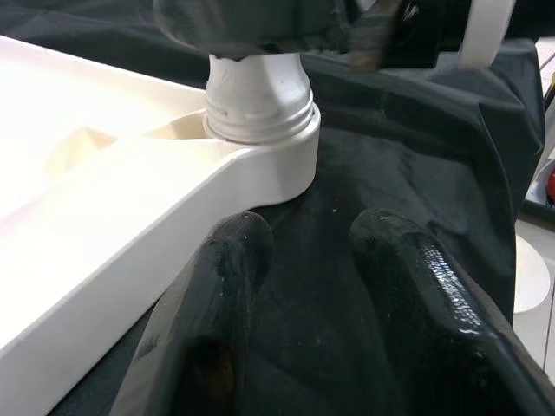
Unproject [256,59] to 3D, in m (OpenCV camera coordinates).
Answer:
(-0.009, -0.057, 0.130)

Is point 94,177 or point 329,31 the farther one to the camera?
point 94,177

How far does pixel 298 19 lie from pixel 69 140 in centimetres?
11.8

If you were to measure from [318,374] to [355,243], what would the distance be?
1.74 inches

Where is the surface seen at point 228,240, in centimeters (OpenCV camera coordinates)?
(-1.1, 0.7, 7.6)

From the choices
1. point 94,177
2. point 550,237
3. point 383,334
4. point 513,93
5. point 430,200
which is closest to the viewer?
point 383,334

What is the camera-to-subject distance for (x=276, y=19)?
9.8 centimetres

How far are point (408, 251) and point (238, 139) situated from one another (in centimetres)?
9.6

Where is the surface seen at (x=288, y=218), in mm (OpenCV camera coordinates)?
(4, 4, 157)

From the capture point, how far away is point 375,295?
0.086 meters

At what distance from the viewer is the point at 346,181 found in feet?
0.566

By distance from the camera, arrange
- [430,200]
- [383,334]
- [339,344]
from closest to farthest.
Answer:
1. [383,334]
2. [339,344]
3. [430,200]

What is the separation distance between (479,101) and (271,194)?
0.459 feet

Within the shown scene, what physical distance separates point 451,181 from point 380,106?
0.065 m

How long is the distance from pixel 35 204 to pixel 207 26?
89 millimetres

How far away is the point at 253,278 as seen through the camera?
0.082m

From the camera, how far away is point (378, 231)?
0.081 metres

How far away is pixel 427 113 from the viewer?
202 mm

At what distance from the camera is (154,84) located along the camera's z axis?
0.614ft

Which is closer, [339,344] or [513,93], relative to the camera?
[339,344]

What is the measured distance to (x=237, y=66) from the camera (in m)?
0.131

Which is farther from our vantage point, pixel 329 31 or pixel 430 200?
pixel 430 200

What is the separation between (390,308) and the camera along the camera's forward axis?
0.245 ft
